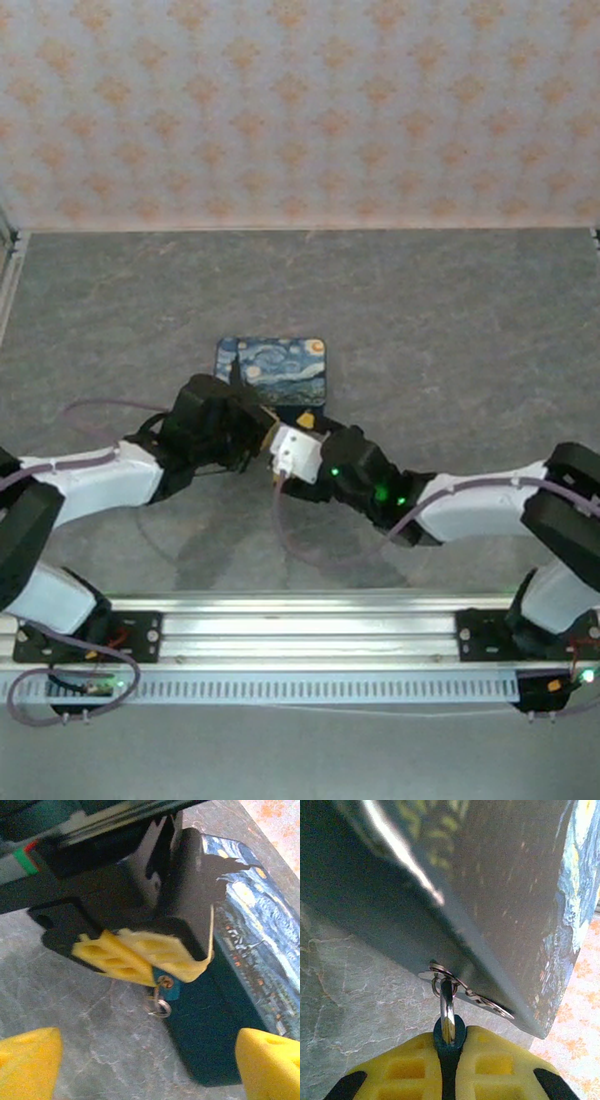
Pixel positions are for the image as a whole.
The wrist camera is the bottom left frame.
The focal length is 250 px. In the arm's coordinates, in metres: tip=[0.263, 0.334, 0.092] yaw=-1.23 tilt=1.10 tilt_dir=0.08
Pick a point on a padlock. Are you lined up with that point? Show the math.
Padlock: at (167, 985)
Spot straight below the gripper: (94, 1065)
Error right in the image ~ 0.015 m
Error up in the image ~ 0.030 m
Image right, in the arm's axes = (cos(yaw), sin(yaw)) = (cos(-1.23), sin(-1.23)) = (0.334, -0.942)
Image up, in the arm's axes = (-sin(yaw), cos(yaw)) = (0.942, 0.334)
Move = error right * image right + error up * image up = 0.015 * (0.334, -0.942) + 0.030 * (0.942, 0.334) = (0.033, -0.004) m
Goal = tip + move = (0.263, 0.334) + (0.033, -0.004) = (0.296, 0.330) m
Length of the move = sqrt(0.033**2 + (-0.004)**2) = 0.033 m
Lined up (within 0.02 m)? 0.033 >= 0.02, so no
